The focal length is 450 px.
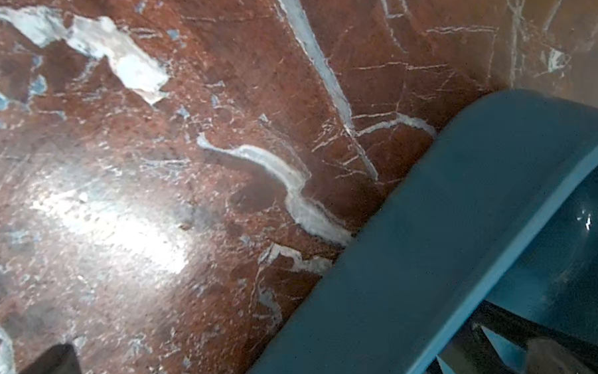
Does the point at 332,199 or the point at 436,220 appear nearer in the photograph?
the point at 436,220

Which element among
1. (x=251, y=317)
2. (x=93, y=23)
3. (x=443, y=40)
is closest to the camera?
(x=93, y=23)

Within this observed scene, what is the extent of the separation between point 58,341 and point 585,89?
24.5 cm

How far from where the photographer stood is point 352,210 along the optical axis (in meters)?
0.189

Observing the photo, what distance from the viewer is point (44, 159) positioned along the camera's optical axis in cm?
13.5

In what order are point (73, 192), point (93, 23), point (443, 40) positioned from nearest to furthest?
point (93, 23)
point (73, 192)
point (443, 40)

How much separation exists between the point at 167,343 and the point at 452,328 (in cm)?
10.8

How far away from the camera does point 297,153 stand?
167mm

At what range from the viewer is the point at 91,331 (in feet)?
0.551

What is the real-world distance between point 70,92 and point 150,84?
2.2cm

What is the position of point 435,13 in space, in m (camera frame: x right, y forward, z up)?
(0.052, 0.162, 0.062)

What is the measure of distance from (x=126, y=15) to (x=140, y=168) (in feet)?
0.152

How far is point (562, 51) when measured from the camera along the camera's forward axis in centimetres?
19.5

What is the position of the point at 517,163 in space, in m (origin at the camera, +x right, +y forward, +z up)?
(0.069, 0.141, 0.008)

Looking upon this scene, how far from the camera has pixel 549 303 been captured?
0.848ft

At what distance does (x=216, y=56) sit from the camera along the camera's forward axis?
0.457 ft

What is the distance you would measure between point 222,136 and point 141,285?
0.059m

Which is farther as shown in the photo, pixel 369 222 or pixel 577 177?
pixel 369 222

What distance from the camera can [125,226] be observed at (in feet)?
0.507

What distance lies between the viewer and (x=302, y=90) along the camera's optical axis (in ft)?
0.513

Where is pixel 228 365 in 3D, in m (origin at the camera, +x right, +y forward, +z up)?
(-0.029, 0.200, -0.068)

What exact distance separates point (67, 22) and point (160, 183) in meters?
0.056

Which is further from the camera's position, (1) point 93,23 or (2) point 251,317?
(2) point 251,317
